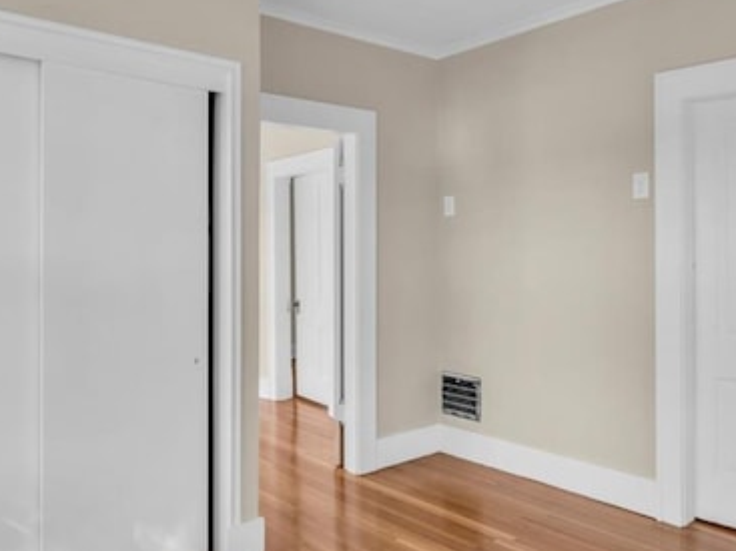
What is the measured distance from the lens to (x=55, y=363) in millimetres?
2623

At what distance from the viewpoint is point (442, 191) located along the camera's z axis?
15.4 feet

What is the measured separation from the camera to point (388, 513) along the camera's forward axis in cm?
364

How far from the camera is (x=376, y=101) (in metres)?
4.32

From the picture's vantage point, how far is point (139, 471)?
283 cm

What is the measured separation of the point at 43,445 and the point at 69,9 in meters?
1.62

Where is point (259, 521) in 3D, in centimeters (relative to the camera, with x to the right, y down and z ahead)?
(-48, 110, 311)

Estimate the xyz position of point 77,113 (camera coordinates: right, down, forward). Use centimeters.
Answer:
(-109, -61, 265)

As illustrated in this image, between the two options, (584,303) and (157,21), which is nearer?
(157,21)

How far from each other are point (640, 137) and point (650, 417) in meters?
1.48

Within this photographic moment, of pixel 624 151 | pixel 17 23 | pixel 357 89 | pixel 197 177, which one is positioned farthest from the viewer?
pixel 357 89

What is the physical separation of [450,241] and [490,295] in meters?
0.50

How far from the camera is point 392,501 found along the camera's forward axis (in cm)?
381

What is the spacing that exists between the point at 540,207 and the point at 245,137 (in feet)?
6.12

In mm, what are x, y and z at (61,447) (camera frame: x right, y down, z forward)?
(-1139, 644, 2650)

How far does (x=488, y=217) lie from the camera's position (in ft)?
14.3

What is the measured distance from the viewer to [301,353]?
6466mm

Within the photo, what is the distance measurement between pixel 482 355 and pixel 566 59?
1906 millimetres

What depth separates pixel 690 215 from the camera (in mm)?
3340

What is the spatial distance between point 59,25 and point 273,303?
4.08 metres

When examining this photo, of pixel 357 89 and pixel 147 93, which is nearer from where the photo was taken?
pixel 147 93

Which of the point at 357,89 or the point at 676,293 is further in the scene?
the point at 357,89

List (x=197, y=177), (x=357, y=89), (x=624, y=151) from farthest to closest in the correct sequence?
(x=357, y=89) > (x=624, y=151) > (x=197, y=177)
